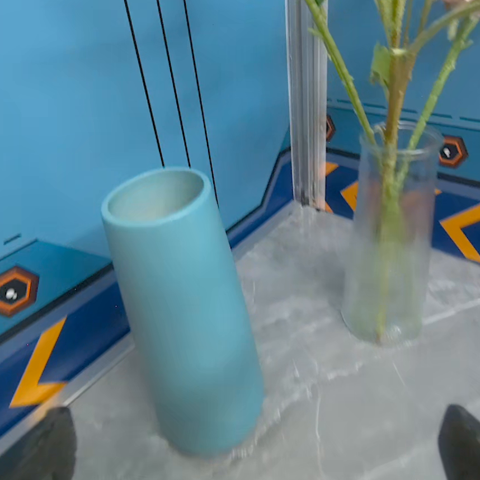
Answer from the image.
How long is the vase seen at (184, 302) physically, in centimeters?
22.4 centimeters.
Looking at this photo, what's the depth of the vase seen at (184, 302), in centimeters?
24.3 centimeters.
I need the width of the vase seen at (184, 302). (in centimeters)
8.1 centimeters.
